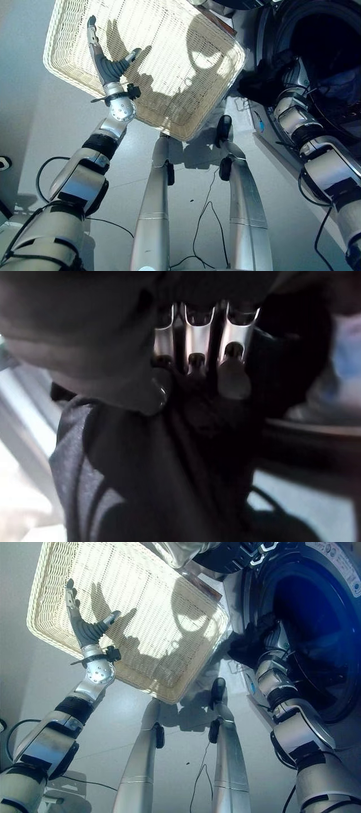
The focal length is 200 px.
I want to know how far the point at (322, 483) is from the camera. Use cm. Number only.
11.9
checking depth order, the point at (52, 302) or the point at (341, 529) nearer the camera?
point at (52, 302)
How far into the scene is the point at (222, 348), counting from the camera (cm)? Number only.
10.6
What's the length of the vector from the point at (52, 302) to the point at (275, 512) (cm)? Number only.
13.9
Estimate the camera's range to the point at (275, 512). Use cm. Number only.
11.6
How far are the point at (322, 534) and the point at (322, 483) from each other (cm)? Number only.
2.7
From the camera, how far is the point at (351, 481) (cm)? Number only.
11.7
